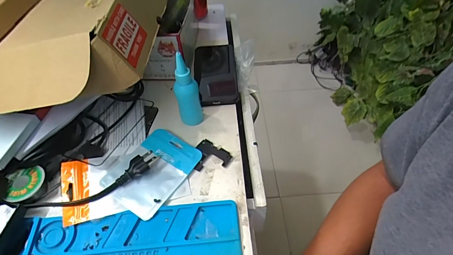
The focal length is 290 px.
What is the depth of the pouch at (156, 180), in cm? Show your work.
Endpoints: (179, 137), (120, 203)
True span ≈ 12.4 cm
Span in the image = √((179 - 120)² + (203 - 137)²) = 89 px
Distance = focal length · true span / span in the image = 290 · 12.4 / 89 = 40.4 cm
